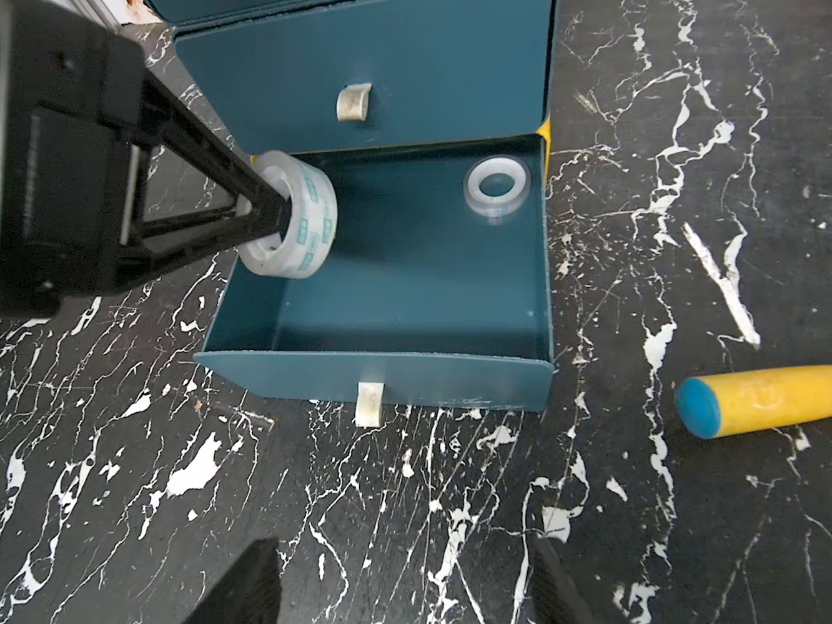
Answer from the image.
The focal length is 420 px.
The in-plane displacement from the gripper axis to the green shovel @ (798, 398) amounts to 170 mm right and 22 mm down.
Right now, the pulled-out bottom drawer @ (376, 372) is 123 mm from the gripper tips.
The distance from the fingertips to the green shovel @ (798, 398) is 193 mm.
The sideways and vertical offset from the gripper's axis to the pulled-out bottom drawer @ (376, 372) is 17 mm left and 30 mm down.
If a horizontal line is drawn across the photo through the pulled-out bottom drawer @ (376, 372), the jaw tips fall below it.
